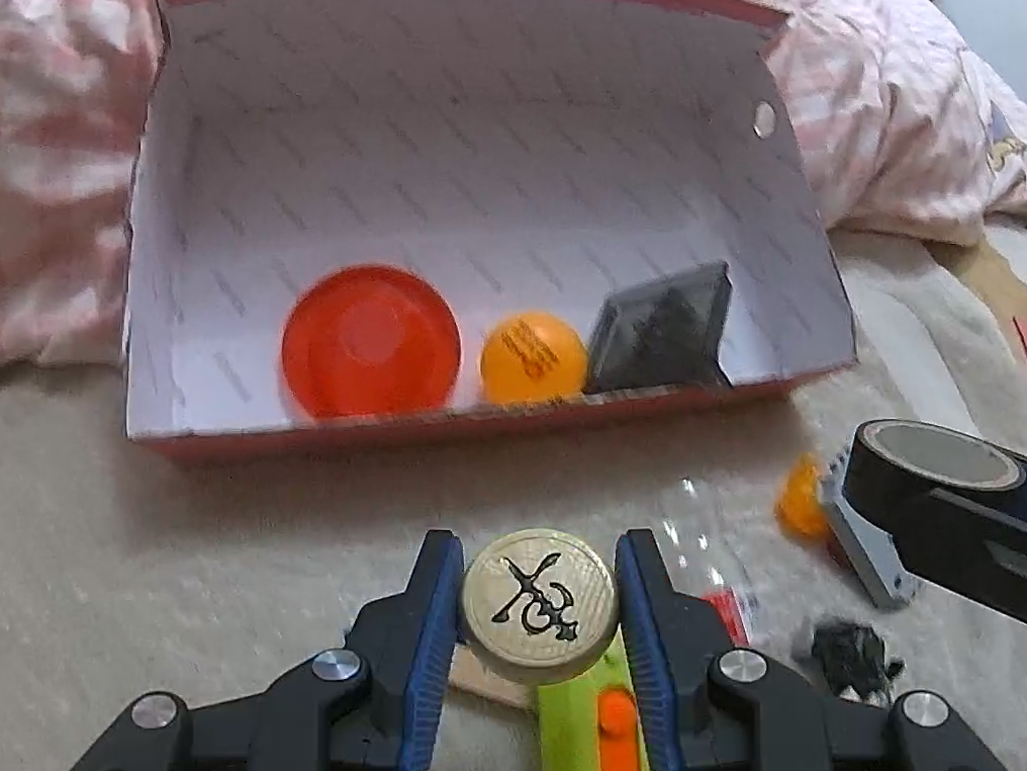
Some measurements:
> From where the camera sits, is the gold coin-like disc farther or closer than the orange ball?
closer
> If the robot picked up the orange lid and carried it to the gold coin-like disc, would that object end up farther from the camera or closer to it than where it started?
closer
> can you tell me if the gold coin-like disc is down or up from the red cardboard box at (460, 419) in the picture?
down
> In the frame, which way do you look from the orange lid to find the gold coin-like disc: down or up?
down
> Does the gold coin-like disc lie farther from the camera than the red cardboard box at (460, 419), or closer to it?
closer
> Down or up in the picture: which way must the gold coin-like disc go to end up at the dark packet?
up
> To be at the gold coin-like disc, must the dark packet go farther from the camera or closer to it?
closer
